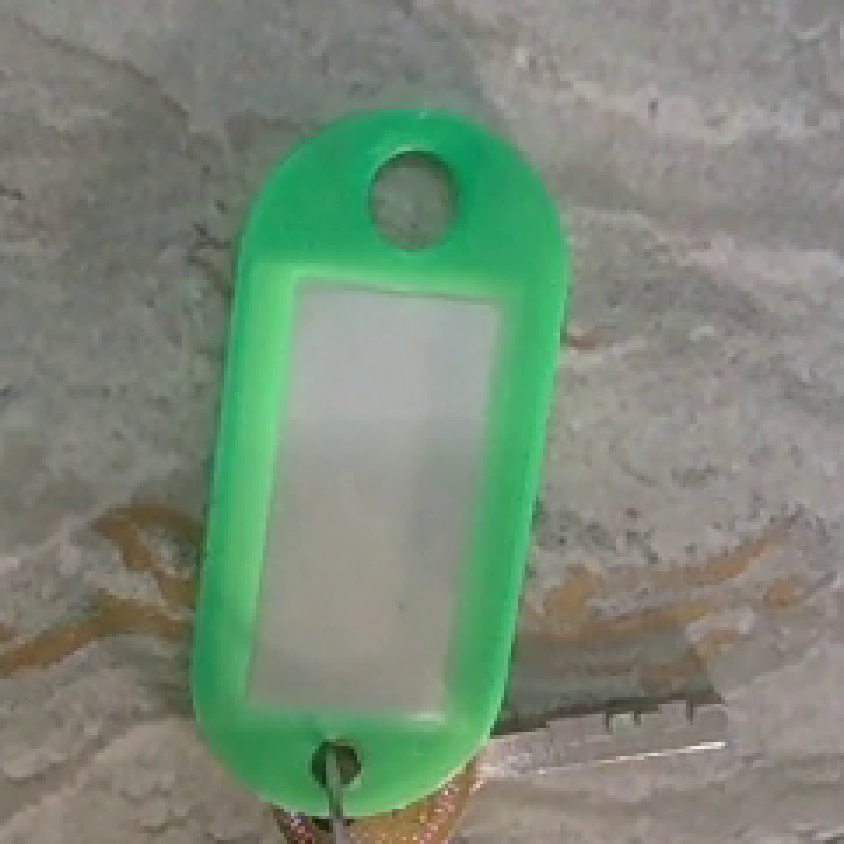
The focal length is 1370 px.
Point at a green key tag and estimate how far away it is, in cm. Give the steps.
Location: (386, 383)
Opposite edges: (345, 744), (423, 115)
Size in the image = √((423 − 345)² + (744 − 115)²) = 634 px
True size ≈ 4.4 cm
Distance from the camera = focal length × true size / size in the image = 1370 × 4.4 / 634 = 9.5 cm
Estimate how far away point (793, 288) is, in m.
0.096
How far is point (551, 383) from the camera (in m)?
0.092
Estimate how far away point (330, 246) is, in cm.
8.7
